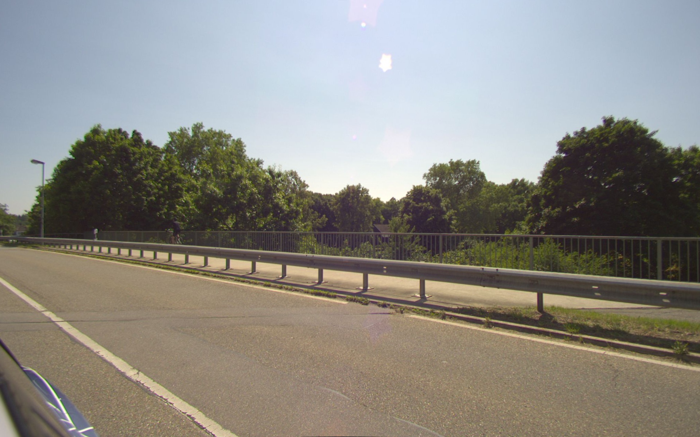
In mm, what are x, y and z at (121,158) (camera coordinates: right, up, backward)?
(-22713, 5769, -37022)

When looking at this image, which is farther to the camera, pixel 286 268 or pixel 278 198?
pixel 278 198

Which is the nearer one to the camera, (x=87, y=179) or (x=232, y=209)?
(x=232, y=209)

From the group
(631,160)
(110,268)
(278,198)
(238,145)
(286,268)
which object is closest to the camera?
(286,268)

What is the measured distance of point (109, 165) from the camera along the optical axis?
34675 millimetres

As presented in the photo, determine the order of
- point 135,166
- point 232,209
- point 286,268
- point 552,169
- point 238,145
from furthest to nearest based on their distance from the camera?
point 238,145 → point 135,166 → point 552,169 → point 232,209 → point 286,268

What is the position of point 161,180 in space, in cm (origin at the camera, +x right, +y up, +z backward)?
(-1929, 382, -3839)

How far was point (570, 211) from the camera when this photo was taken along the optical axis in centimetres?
2991

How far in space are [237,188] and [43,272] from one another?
48.8 ft

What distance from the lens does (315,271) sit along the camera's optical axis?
391 inches

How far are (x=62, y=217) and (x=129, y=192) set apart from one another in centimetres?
1389

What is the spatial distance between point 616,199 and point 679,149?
42.5ft

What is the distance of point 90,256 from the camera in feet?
55.2

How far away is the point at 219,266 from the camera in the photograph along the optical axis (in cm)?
1157

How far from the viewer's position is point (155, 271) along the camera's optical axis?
11029 mm

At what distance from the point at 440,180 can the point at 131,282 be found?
229 ft

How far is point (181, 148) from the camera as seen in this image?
52.6m

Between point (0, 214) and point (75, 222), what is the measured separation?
1939 inches

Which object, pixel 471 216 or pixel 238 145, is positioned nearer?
pixel 238 145

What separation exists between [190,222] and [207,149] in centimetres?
3232

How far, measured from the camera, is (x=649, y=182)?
1095 inches

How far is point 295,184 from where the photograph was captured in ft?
213

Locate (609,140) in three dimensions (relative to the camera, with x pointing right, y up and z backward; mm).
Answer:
(21854, 6159, -30001)
